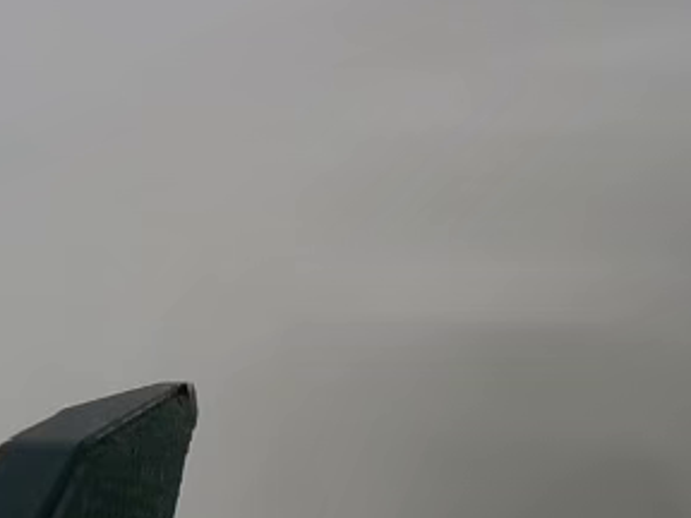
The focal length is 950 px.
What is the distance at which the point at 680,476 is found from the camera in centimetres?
12.3

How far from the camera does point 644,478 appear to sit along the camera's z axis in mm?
125

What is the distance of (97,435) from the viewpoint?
0.080m

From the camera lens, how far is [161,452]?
3.68 inches
